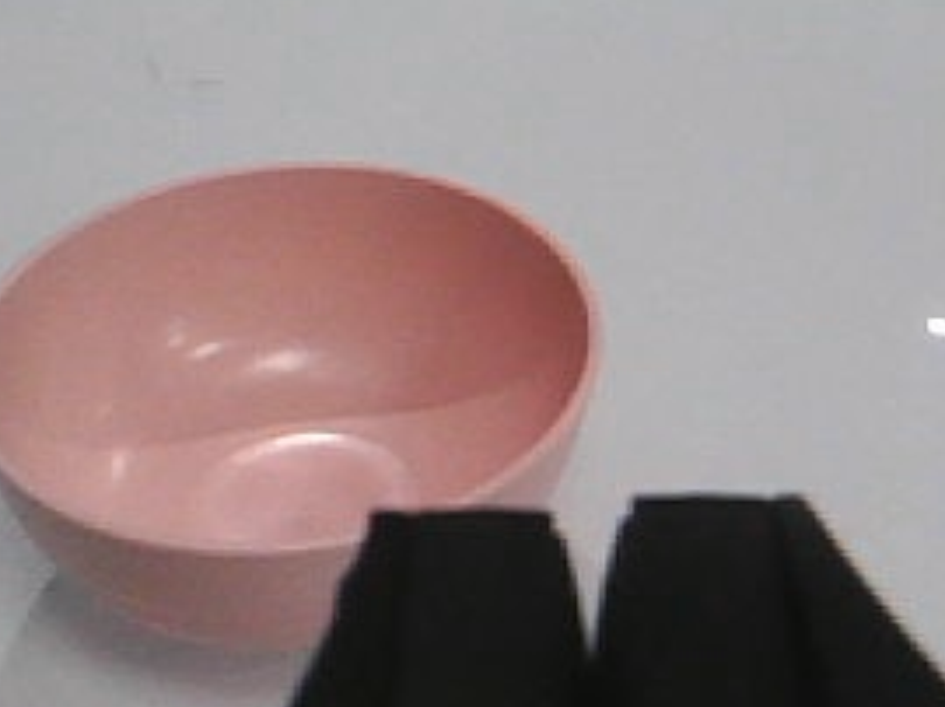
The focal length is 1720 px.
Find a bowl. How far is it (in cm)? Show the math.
Pixel: (260, 358)
Endpoints: (30, 531), (535, 228)
Size in the image = √((535 − 30)² + (531 − 228)²) = 589 px
True size ≈ 13.3 cm
Distance = focal length × true size ÷ size in the image = 1720 × 13.3 ÷ 589 = 38.8 cm
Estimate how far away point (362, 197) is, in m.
0.43
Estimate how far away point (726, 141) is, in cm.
55.5
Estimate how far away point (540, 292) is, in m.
0.41
